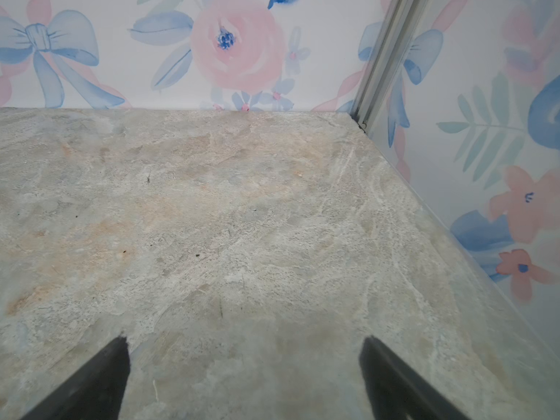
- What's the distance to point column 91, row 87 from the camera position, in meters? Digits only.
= 0.341
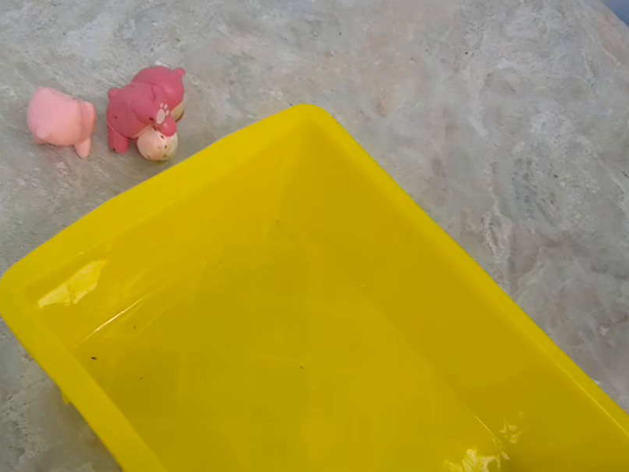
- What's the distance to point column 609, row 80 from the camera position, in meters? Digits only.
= 0.540
